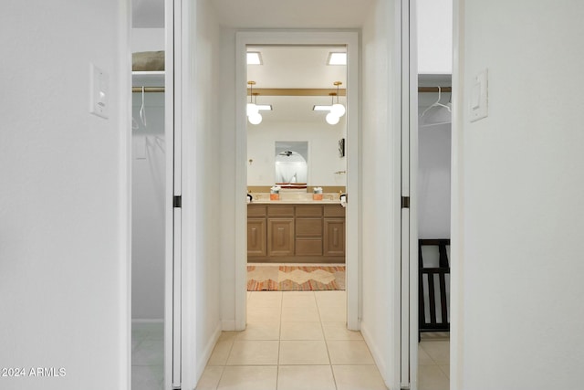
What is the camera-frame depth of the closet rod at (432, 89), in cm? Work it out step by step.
Edges: (417, 89), (451, 89)
Physical span across the line of sight: about 25.1 cm
Span in the image = 451 - 417 = 34 px
Focal length: about 340 px
Distance = focal length * physical span / span in the image = 340 * 25.1 / 34 = 251.0 cm
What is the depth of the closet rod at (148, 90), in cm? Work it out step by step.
Edges: (131, 89), (164, 89)
Physical span across the line of sight: about 24.6 cm
Span in the image = 164 - 131 = 33 px
Distance = focal length * physical span / span in the image = 340 * 24.6 / 33 = 253.5 cm
